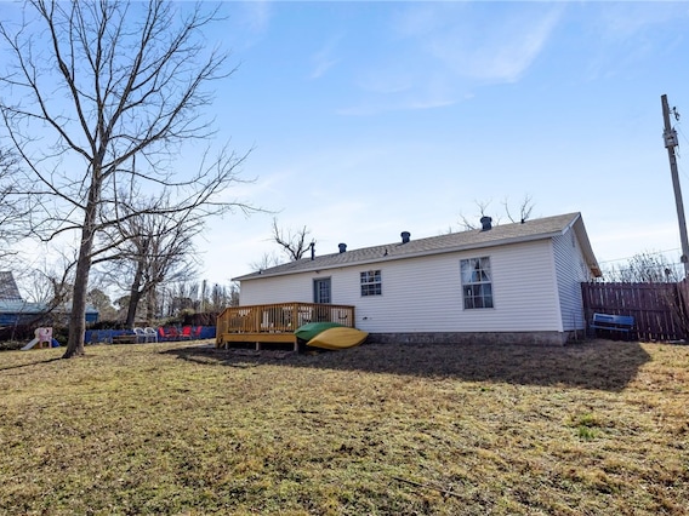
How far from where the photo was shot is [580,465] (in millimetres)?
2852

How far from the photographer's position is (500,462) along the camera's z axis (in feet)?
9.60

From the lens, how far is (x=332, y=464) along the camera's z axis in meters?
2.95

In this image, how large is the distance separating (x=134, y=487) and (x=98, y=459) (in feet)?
2.57

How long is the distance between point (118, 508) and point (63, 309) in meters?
23.9

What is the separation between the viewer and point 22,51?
10526 mm

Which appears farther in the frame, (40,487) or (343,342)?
(343,342)

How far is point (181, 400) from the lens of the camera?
5.17 m

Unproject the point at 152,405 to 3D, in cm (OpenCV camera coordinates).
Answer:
(-256, 196, 493)

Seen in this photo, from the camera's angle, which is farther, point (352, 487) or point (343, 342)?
point (343, 342)

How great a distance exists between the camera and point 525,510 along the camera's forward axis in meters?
2.28

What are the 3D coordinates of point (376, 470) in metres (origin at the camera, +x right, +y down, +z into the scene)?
(0.23, 1.58, 2.82)

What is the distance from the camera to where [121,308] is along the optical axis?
32.3 metres

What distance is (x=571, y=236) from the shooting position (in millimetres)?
12288

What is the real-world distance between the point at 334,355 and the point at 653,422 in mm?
6688

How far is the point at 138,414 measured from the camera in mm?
4479

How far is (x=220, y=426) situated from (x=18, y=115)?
453 inches

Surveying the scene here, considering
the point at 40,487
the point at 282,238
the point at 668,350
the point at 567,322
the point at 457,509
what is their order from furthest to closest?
the point at 282,238 → the point at 567,322 → the point at 668,350 → the point at 40,487 → the point at 457,509

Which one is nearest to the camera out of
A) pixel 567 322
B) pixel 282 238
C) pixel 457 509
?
pixel 457 509

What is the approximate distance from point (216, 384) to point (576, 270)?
11.8 metres

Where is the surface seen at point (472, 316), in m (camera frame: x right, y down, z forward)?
(3.47, 1.61, 10.49)

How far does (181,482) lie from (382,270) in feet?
33.0

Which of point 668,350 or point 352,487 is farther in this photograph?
point 668,350
